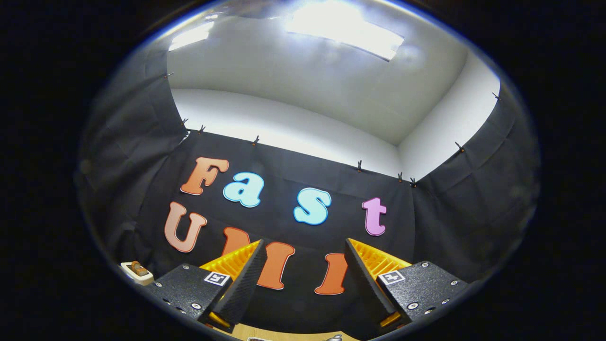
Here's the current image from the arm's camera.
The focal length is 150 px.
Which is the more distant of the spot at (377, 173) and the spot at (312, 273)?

spot at (377, 173)

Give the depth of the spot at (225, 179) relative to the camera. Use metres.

0.811

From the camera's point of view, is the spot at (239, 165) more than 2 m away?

No

